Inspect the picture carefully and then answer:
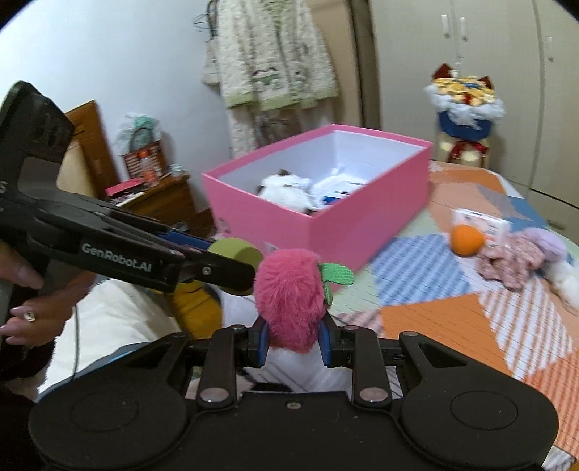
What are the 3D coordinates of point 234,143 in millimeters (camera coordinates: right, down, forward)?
(-263, -505, 1123)

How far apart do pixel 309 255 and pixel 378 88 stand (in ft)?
4.186

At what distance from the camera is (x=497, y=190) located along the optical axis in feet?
1.435

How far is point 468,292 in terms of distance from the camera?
0.268 metres

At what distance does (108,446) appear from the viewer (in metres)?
0.033

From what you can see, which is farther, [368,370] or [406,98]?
[406,98]

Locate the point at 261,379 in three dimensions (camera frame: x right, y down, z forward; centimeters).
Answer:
(-2.9, 11.3, 22.7)

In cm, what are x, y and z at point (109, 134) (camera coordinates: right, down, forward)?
(-101.2, -67.2, 112.6)

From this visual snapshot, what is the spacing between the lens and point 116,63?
944 mm

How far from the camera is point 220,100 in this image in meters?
1.487

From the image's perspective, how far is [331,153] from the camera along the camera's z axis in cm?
50.6

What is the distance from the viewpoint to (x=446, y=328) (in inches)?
9.40

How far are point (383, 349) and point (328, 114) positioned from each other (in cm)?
142.3

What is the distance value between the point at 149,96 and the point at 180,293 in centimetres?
112.5

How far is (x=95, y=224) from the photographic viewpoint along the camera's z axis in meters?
0.102

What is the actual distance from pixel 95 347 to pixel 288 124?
4.822 feet

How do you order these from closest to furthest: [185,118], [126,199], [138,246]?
[138,246] → [126,199] → [185,118]

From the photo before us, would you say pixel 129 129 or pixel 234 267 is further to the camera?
pixel 129 129

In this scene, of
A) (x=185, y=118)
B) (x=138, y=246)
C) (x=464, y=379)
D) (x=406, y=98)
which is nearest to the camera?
(x=464, y=379)

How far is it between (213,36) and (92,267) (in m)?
1.722

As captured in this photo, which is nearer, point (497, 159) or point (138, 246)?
point (138, 246)

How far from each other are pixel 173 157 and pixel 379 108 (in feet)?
3.921

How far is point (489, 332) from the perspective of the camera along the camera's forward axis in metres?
0.221
